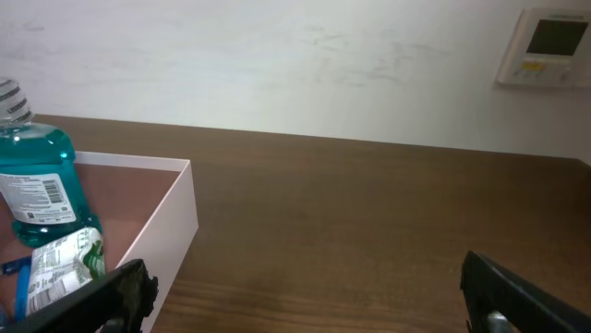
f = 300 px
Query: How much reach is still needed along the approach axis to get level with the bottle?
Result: The axial distance from the jaws to the bottle is 16.4 centimeters.
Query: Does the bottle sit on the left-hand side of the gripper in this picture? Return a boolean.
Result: True
